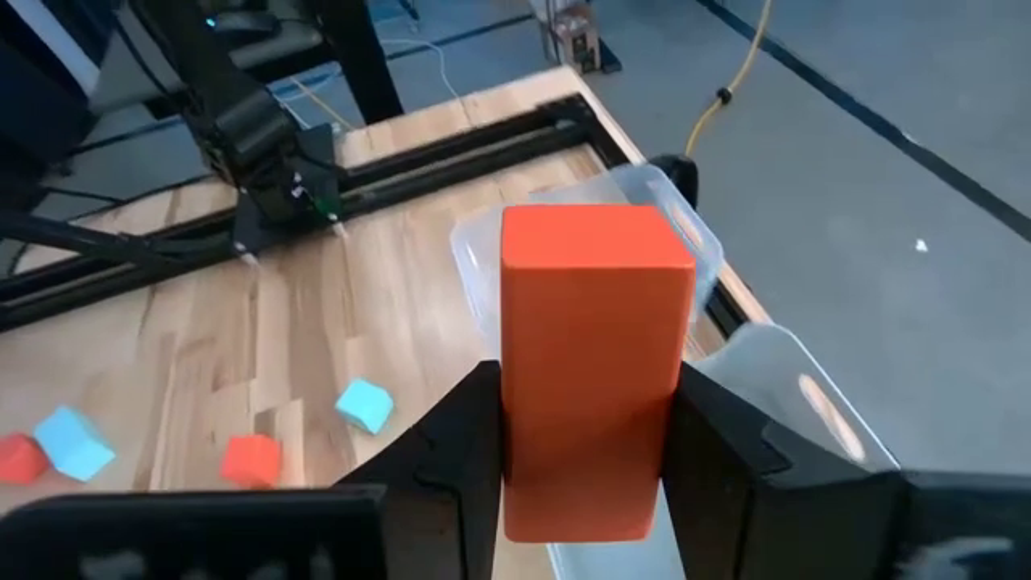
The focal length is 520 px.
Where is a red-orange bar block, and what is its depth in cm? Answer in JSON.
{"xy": [596, 258], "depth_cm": 8.0}
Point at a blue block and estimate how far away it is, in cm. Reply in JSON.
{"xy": [73, 443], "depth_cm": 44.6}
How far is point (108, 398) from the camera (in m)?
0.511
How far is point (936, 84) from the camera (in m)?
2.038
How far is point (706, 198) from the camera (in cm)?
180.7
